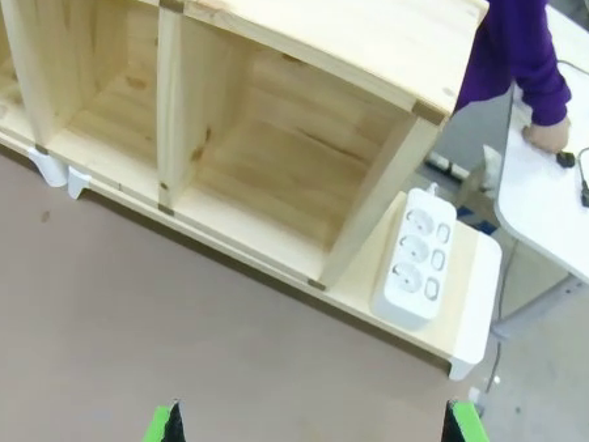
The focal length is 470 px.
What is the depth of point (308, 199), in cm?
56.0
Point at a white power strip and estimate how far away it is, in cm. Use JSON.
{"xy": [407, 300], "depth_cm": 51.3}
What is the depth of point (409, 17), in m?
0.322
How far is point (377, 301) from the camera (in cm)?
52.3
